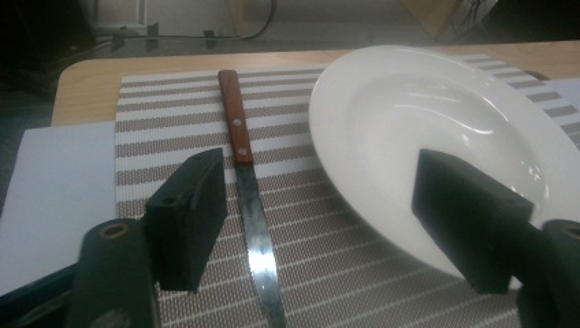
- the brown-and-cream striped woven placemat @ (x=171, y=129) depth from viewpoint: 22.3 cm
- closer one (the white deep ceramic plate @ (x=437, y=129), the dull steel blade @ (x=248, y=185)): The dull steel blade
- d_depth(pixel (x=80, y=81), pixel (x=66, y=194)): 8.0 cm
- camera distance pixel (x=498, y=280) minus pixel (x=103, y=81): -19.3 cm
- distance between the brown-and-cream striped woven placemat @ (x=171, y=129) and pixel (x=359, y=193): 14.5 cm
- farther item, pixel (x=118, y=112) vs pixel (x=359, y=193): Pixel (x=118, y=112)
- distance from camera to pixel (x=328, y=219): 20.4 cm
